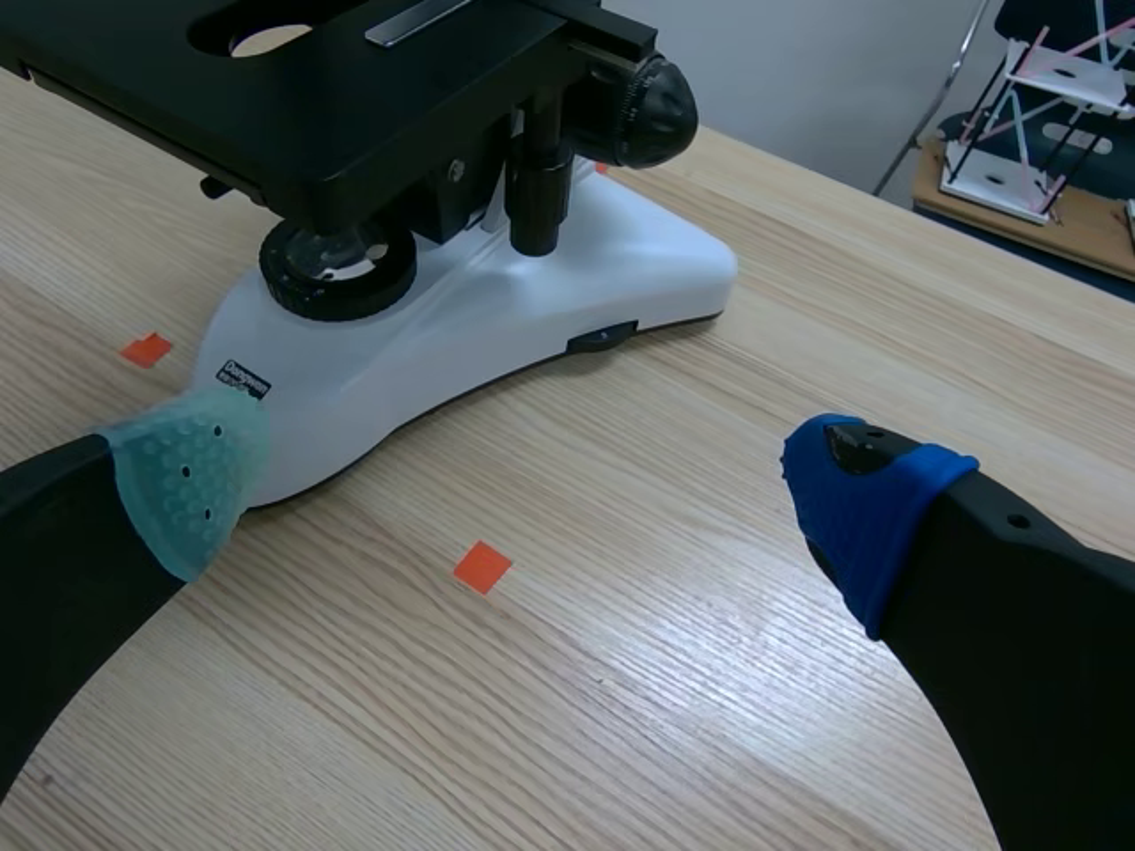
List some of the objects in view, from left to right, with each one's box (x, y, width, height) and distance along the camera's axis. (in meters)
1. orange tape square: [121, 333, 51, 36]; 0.358 m
2. orange tape square: [454, 541, 59, 55]; 0.309 m

